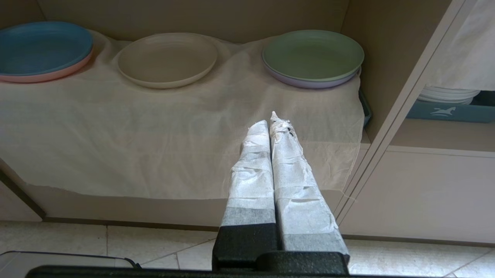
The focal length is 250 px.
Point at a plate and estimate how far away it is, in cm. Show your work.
Location: (166, 59)
Endpoints: (117, 64), (217, 57)
Span in pixels = √((217 - 117)² + (64 - 57)²) = 100 px
Physical span ≈ 19.9 cm
Distance from the camera = focal length × physical span / span in pixels = 250 × 19.9 / 100 = 49.8 cm
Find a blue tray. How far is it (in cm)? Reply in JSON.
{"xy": [449, 101], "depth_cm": 48.7}
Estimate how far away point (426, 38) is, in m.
0.330
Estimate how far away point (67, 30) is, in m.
0.537
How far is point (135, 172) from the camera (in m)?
0.514
